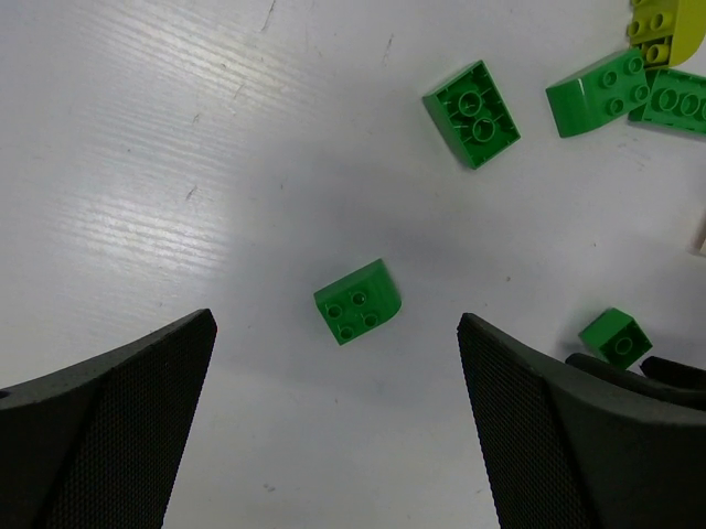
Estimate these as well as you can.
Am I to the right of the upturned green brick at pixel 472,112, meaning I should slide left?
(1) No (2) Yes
(1)
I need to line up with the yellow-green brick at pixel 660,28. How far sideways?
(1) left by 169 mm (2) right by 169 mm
(2)
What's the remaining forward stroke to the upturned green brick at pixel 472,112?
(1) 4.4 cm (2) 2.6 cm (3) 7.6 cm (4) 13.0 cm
(4)
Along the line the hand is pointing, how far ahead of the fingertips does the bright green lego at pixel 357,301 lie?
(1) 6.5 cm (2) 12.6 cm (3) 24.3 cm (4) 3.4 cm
(1)
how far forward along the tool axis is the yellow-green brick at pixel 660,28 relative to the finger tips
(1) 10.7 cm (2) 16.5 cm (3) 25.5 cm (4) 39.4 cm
(2)
